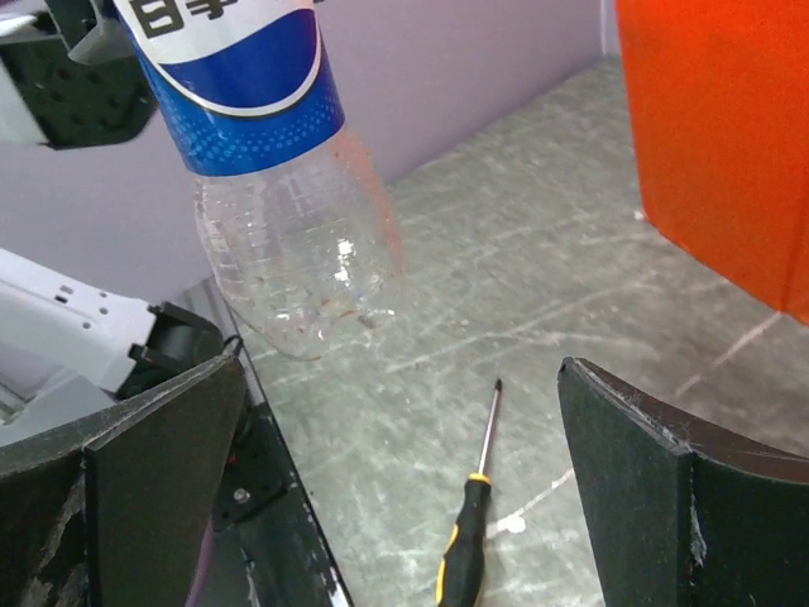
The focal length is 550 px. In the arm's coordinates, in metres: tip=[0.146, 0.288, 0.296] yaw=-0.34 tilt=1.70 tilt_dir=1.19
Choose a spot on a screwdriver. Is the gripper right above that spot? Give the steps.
Screwdriver: pixel (462, 565)
Spot straight below the gripper: below the picture
Gap right in the picture: about -0.054 m
Gap up in the picture: about 0.052 m
Picture right, in the arm's axes = (cos(yaw), sin(yaw)) = (cos(-0.34), sin(-0.34)) = (0.943, -0.333)
Picture up, in the arm's axes = (-sin(yaw), cos(yaw)) = (0.333, 0.943)
Move = gap right * picture right + gap up * picture up = -0.054 * (0.943, -0.333) + 0.052 * (0.333, 0.943) = (-0.034, 0.067) m
New position = tip + move = (0.146, 0.288) + (-0.034, 0.067) = (0.112, 0.355) m
Distance to move = sqrt((-0.034)^2 + 0.067^2) = 0.075 m
Lined up (within 0.02 m)? 0.075 >= 0.02, so no
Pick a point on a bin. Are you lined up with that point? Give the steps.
Bin: pixel (789, 91)
Spot straight below the gripper: below the picture
Gap right in the picture: about 0.208 m
Gap up in the picture: about 0.231 m
Picture right, in the arm's axes = (cos(yaw), sin(yaw)) = (cos(-0.34), sin(-0.34)) = (0.943, -0.333)
Picture up, in the arm's axes = (-sin(yaw), cos(yaw)) = (0.333, 0.943)
Move = gap right * picture right + gap up * picture up = 0.208 * (0.943, -0.333) + 0.231 * (0.333, 0.943) = (0.273, 0.149) m
New position = tip + move = (0.146, 0.288) + (0.273, 0.149) = (0.419, 0.437) m
Distance to move = sqrt(0.273^2 + 0.149^2) = 0.311 m
Lined up (within 0.02 m)? 0.311 >= 0.02, so no
